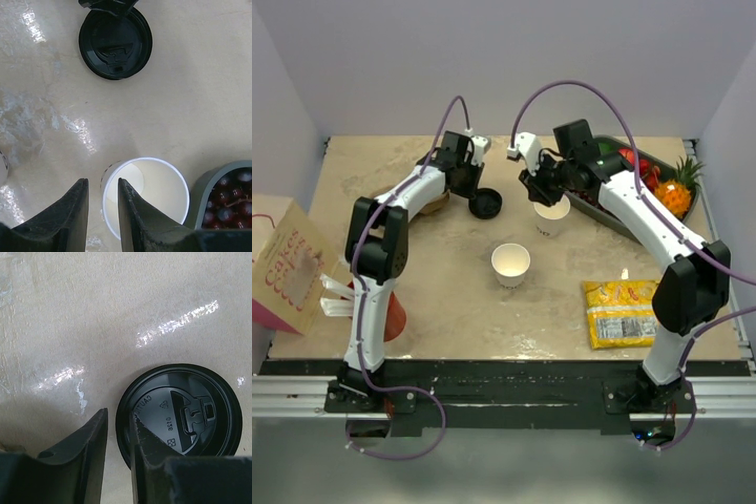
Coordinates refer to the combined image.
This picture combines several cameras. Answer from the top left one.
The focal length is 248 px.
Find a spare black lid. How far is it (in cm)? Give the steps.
Location: (115, 40)
Edge pixels: (78, 40), (152, 40)
Apparent span = 152 - 78 = 74 px
True span ~ 9.4 cm
Distance from the camera = focal length * true span / apparent span = 248 * 9.4 / 74 = 31.5 cm
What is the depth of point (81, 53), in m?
0.317
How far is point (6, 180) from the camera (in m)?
0.326
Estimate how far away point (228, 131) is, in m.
0.368
